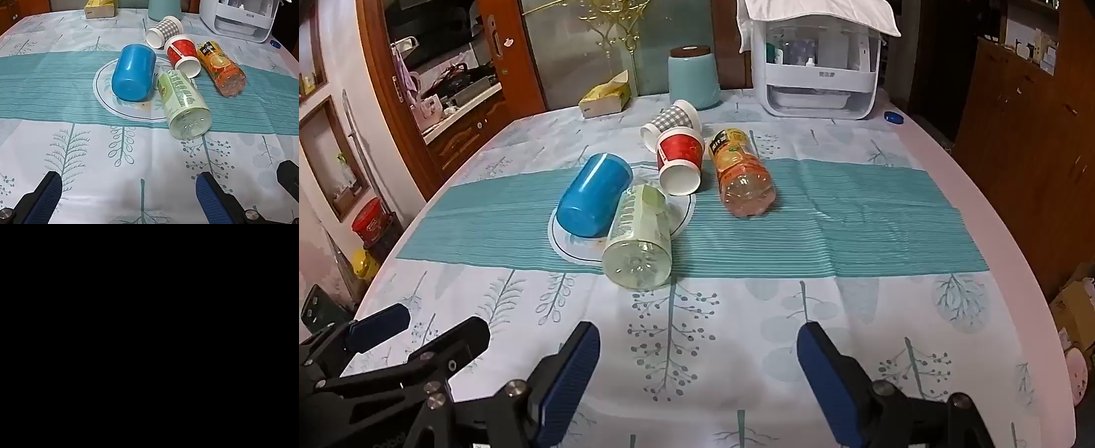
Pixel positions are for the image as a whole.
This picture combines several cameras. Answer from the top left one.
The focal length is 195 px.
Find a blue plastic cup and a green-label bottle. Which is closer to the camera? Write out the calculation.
Blue plastic cup: pixel (134, 72), depth ≈ 30.7 cm
Green-label bottle: pixel (186, 103), depth ≈ 25.0 cm
Comparison: 25.0 < 30.7
Closer to the camera: green-label bottle
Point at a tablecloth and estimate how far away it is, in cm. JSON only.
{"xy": [96, 161], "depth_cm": 26.6}
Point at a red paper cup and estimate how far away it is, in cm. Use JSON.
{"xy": [183, 55], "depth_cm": 35.1}
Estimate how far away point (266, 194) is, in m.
0.224
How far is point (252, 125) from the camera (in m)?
0.308
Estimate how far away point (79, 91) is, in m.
0.359
